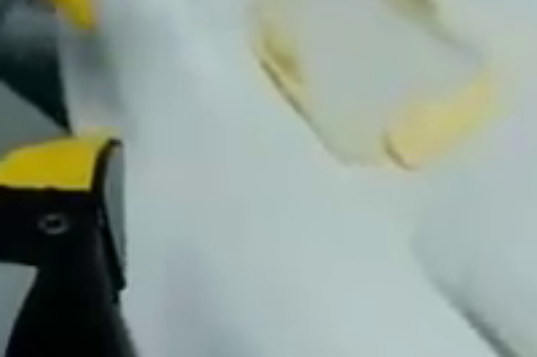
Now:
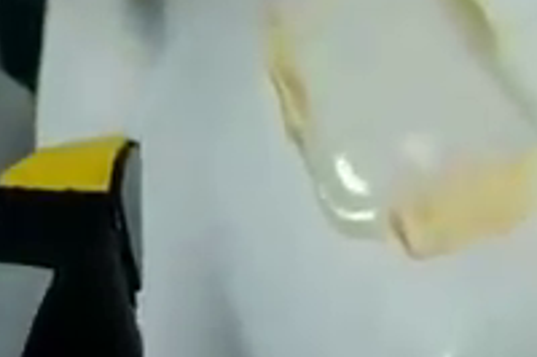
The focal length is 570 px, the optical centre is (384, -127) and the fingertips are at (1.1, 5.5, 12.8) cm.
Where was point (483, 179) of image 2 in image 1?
[450, 107]
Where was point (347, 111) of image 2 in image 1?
[334, 80]
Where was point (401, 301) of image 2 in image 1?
[402, 201]
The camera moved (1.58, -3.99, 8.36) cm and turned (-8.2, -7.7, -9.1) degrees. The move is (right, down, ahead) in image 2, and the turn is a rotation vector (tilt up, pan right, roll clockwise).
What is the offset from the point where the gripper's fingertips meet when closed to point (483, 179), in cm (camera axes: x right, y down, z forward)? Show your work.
Same point in image 1: (450, 107)
Lens distortion: too large to triangulate
Depth: about 21.7 cm
Right of the camera: about 4.2 cm
Down from the camera: about 13.2 cm
From the fingertips = (right, down, depth) - fingertips = (4.2, 13.2, 21.7) - (1.1, 5.5, 12.8) = (3.1, 7.7, 8.9) cm
Between the fingers? no
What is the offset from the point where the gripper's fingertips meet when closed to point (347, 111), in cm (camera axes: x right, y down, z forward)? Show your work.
Same point in image 1: (334, 80)
Lens distortion: significant, but it mostly cancels in the depth
With the camera's turn undone = (334, 80) rotated by (8.2, 7.7, 9.1) degrees = (387, -13)
Disparity in y = -13 - 111 = -124 px
Pixels from centre = -13 - (-127) = 114 px
Depth = (focal length * move down - pixels from centre * move ahead) / disparity = (570 * (-3.99) - 114 * 8.36) / (-124) = (-2274.3 - 953.04) / (-124) = -3227.34 / (-124) = 26.0 cm
Right of the camera: about -1.8 cm
Down from the camera: about 11.6 cm
From the fingertips = (right, down, depth) - fingertips = (-1.8, 11.6, 26.0) - (1.1, 5.5, 12.8) = (-2.9, 6.1, 13.2) cm
Between the fingers? no
